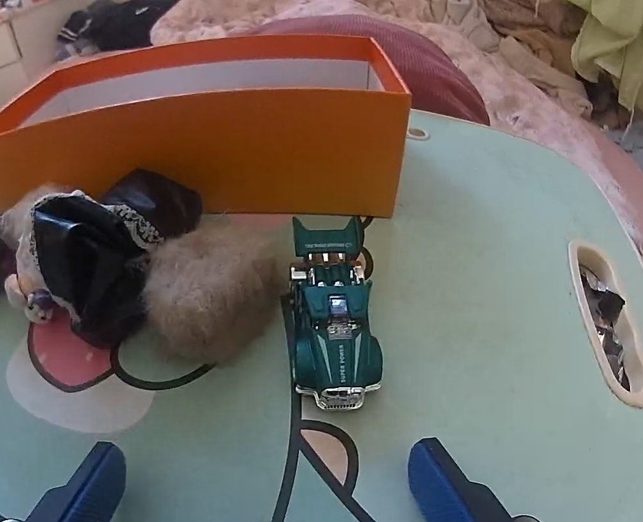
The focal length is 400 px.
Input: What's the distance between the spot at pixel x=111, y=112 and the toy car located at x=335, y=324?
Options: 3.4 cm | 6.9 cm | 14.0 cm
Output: 14.0 cm
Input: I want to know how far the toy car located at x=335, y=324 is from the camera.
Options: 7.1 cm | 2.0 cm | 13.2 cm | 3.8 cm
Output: 13.2 cm
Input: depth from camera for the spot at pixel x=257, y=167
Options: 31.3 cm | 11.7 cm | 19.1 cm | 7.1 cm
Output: 19.1 cm
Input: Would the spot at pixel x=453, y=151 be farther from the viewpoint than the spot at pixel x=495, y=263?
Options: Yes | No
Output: Yes
